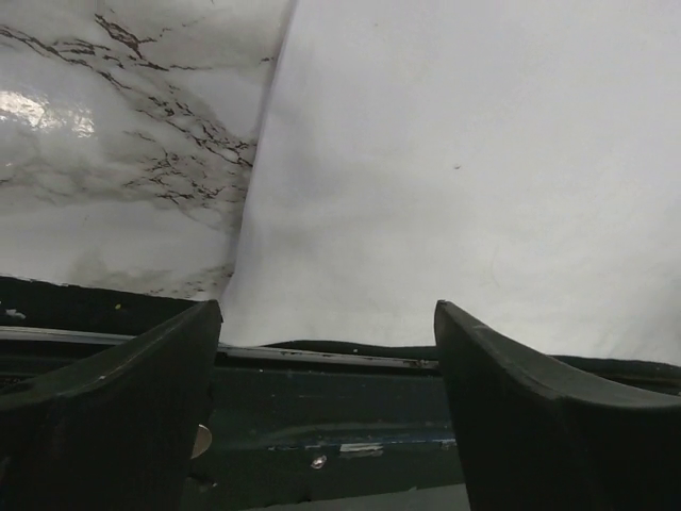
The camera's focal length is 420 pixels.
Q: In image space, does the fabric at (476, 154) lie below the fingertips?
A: No
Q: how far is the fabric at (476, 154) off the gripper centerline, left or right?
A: Right by 73 millimeters
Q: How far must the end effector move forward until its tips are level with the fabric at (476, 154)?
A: 92 millimeters
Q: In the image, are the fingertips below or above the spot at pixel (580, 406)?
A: Above
